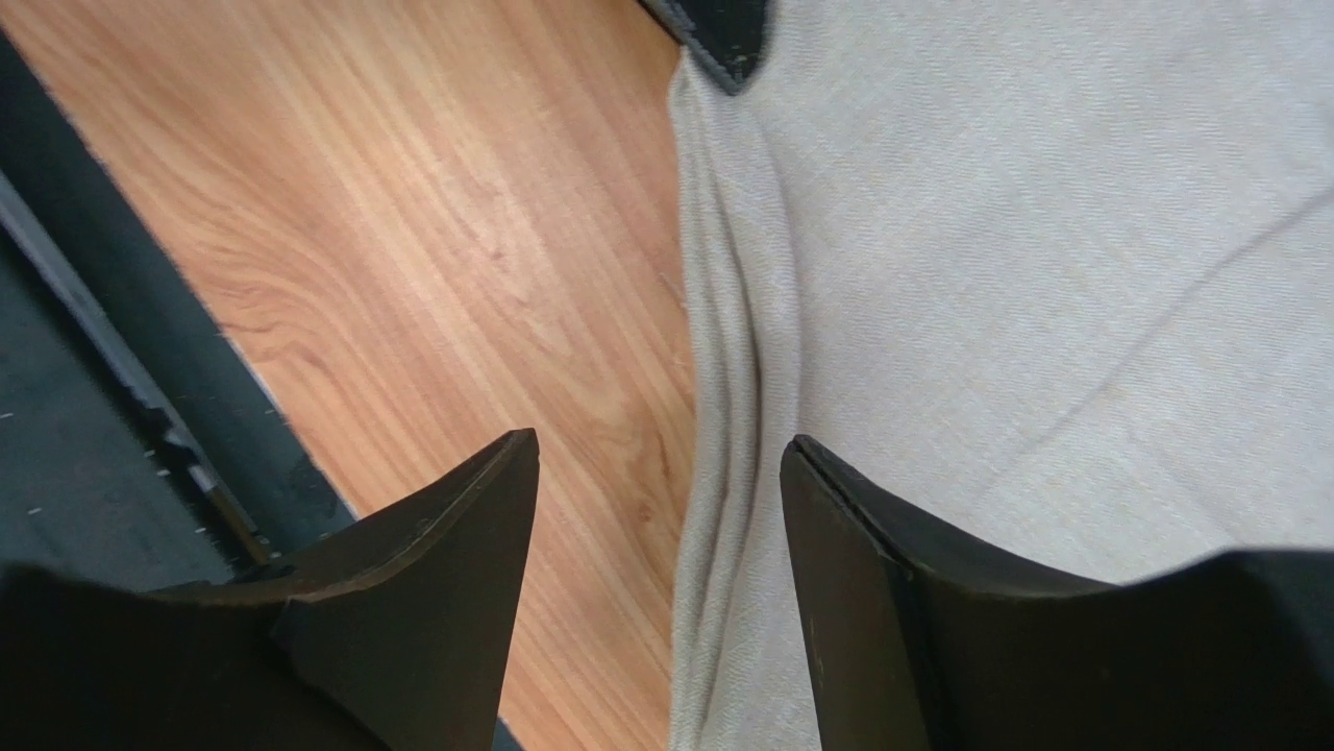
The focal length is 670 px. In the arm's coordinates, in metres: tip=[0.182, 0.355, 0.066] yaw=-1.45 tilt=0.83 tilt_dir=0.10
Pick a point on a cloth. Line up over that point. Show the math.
Cloth: pixel (1007, 186)
Spot straight below the gripper: (655, 421)
Offset right in the image ≈ 0.103 m
Offset up in the image ≈ 0.069 m
Image right, in the arm's axes = (cos(yaw), sin(yaw)) = (cos(-1.45), sin(-1.45)) = (0.121, -0.993)
Image up, in the arm's axes = (-sin(yaw), cos(yaw)) = (0.993, 0.121)
Move = offset right · image right + offset up · image up = 0.103 · (0.121, -0.993) + 0.069 · (0.993, 0.121) = (0.081, -0.094) m
New position = tip + move = (0.182, 0.355) + (0.081, -0.094) = (0.263, 0.261) m
Distance to move = √(0.081² + (-0.094)²) = 0.124 m
Lined up before moving (within 0.02 m)? 0.124 ≥ 0.02, so no
